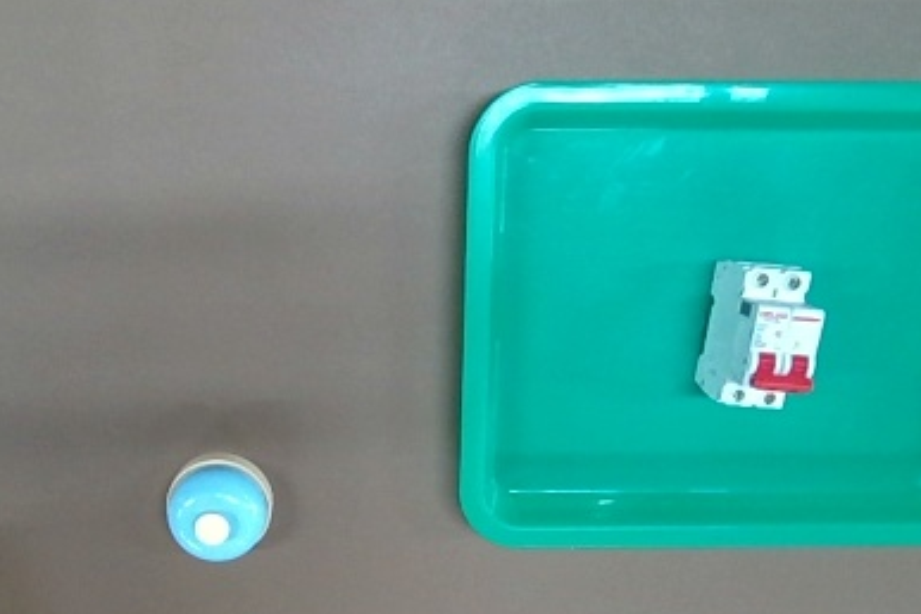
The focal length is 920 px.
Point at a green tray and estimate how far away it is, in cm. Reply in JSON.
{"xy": [548, 312], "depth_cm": 53.9}
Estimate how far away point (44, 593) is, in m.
0.591
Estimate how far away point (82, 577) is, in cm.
58.8
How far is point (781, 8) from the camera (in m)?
0.493
